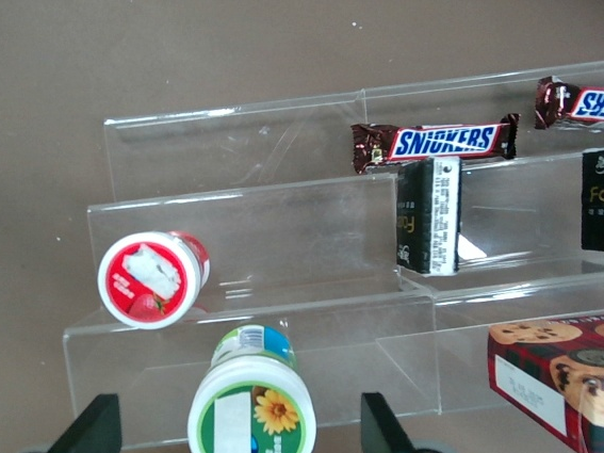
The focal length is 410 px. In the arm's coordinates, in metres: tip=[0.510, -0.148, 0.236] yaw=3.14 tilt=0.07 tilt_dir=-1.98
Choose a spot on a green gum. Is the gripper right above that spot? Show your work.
Green gum: at (251, 424)
Going straight down, the gripper lands at: (243, 384)
Offset right in the image ≈ 0.003 m
Offset up in the image ≈ -0.017 m
Image right, in the arm's axes = (cos(yaw), sin(yaw)) = (cos(3.14), sin(3.14)) = (-1.000, 0.002)
Image up, in the arm's axes = (-sin(yaw), cos(yaw)) = (-0.002, -1.000)
Move = offset right * image right + offset up * image up = 0.003 * (-1.000, 0.002) + (-0.017) * (-0.002, -1.000) = (-0.003, 0.017) m
Goal = tip + move = (0.510, -0.148) + (-0.003, 0.017) = (0.507, -0.131) m
Distance to move = sqrt((-0.003)^2 + 0.017^2) = 0.017 m
Lined up (within 0.02 m)? 0.017 < 0.02, so yes
